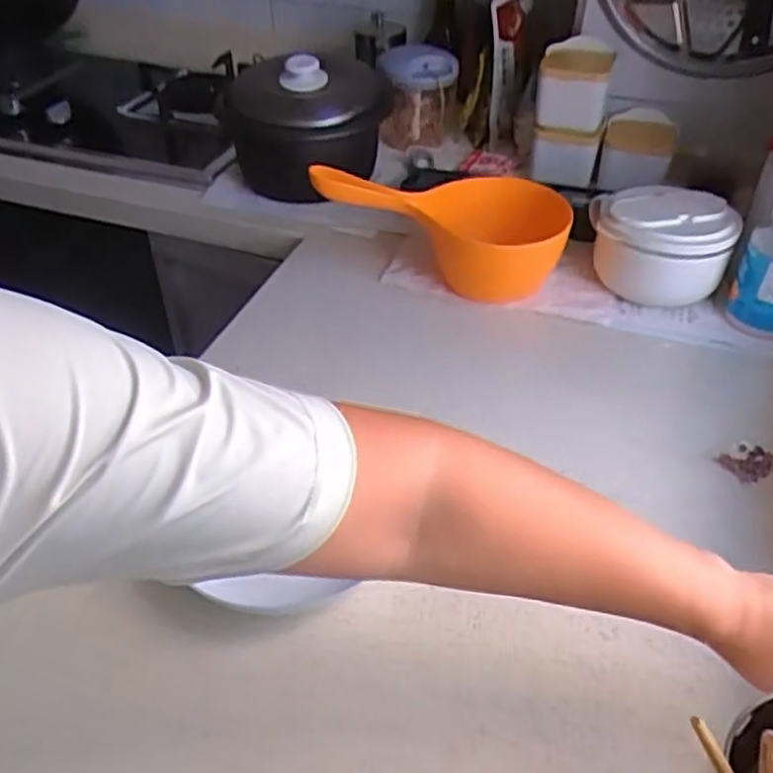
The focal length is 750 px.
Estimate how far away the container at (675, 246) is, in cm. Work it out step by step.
Opposite edges: (589, 221), (742, 221)
Actual span ≈ 17.3 cm
Span in the image = 742 - 589 = 153 px
Distance = focal length * actual span / span in the image = 750 * 17.3 / 153 = 84.8 cm
